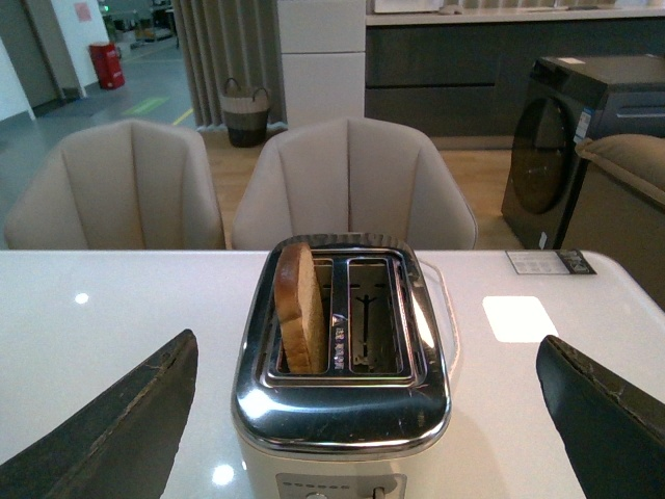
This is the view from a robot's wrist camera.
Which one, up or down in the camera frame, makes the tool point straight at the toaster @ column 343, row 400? Move down in the image.
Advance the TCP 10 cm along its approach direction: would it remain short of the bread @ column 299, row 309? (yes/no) Yes.
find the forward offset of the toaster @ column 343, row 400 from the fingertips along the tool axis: About 10.9 cm, forward only.
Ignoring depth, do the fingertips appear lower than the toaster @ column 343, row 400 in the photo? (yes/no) No.
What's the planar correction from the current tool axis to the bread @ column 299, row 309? Go 3.3 cm to the left and 12.0 cm down.
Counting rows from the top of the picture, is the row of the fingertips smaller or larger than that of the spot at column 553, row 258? The row number is larger for the fingertips.
